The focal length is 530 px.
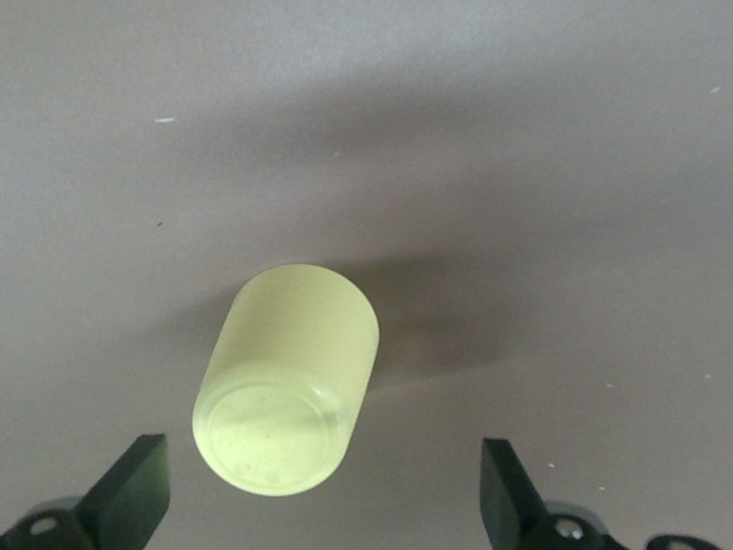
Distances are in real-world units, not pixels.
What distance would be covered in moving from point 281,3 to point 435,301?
15.1 cm

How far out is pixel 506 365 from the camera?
27.0 centimetres

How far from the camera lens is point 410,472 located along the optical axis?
0.960 ft

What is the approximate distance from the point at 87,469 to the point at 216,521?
3.06 inches

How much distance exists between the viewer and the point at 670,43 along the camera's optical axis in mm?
220

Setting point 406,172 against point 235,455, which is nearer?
point 235,455

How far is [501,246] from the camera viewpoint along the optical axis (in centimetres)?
25.0

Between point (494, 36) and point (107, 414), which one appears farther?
point (107, 414)

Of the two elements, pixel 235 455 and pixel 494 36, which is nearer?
pixel 235 455

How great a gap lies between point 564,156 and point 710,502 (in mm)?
212

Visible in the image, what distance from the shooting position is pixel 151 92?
231 millimetres

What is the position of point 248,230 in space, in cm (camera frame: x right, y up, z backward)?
(-5.6, 2.1, -25.1)

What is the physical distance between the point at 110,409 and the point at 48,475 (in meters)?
0.06

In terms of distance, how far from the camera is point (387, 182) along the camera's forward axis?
0.793 feet

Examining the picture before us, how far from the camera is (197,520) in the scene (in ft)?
1.01

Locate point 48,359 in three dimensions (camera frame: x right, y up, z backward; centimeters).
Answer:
(-16.5, -4.4, -27.6)

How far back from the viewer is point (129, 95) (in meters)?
0.23
